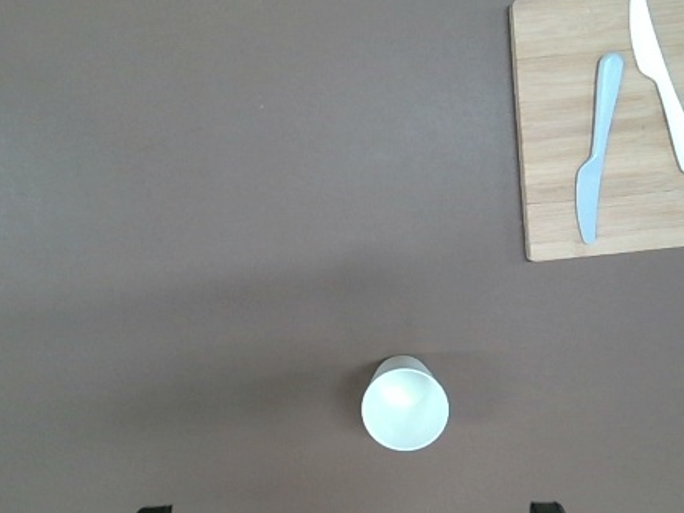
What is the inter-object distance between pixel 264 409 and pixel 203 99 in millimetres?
308

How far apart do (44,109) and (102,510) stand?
0.407 m

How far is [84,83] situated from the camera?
0.592 meters

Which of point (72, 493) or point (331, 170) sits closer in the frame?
point (331, 170)

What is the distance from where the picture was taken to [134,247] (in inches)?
23.82

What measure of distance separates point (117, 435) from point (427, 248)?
37.0cm

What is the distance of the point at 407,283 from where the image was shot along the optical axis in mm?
593

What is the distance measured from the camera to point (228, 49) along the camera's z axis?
58.0 cm

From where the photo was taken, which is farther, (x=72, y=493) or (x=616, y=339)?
(x=72, y=493)

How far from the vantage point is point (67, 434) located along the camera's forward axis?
631 millimetres

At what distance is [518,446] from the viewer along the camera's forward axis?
1.979ft

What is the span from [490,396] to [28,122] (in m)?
0.520

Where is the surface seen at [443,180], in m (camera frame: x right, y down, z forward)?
(0.098, -0.073, 0.580)

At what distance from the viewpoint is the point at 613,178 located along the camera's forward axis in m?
0.557

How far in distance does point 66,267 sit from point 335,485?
1.141ft

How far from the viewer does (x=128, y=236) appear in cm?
60.4

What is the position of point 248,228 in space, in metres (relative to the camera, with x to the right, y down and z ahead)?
(-0.089, -0.026, 0.597)

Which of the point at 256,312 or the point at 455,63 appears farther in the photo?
the point at 256,312

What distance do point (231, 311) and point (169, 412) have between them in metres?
0.125

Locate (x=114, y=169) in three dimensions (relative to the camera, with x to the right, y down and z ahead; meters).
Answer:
(-0.215, -0.082, 0.598)

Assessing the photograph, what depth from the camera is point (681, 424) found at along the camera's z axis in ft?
1.934
